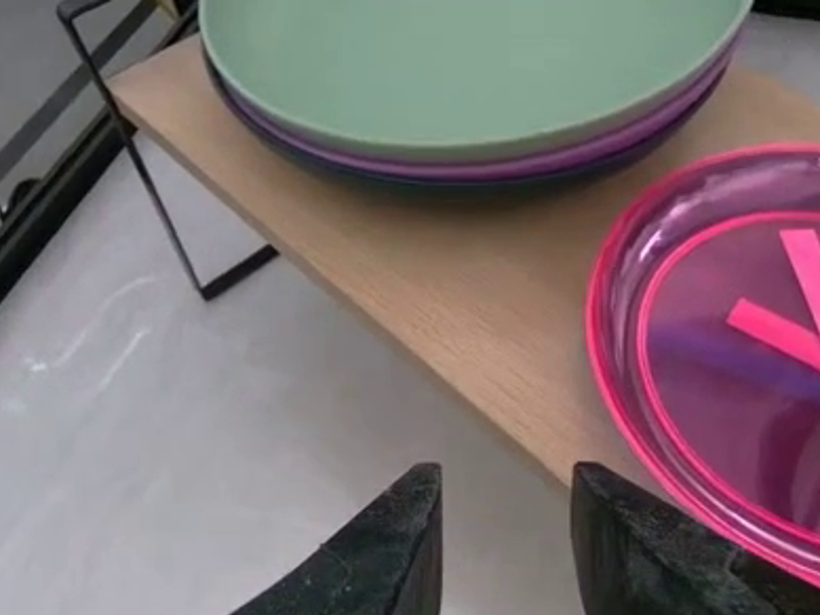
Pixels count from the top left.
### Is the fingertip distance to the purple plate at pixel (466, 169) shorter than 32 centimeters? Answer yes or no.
Yes.

